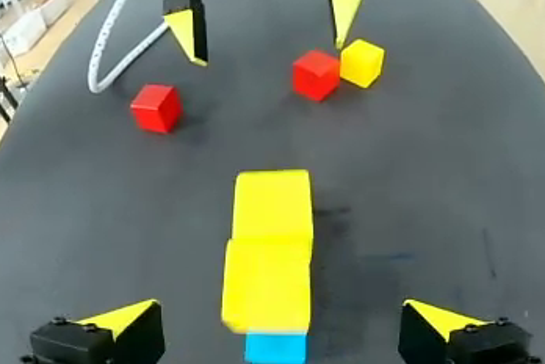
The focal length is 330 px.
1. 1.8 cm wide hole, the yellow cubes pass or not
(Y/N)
N
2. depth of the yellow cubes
Depth: 11.9 cm.
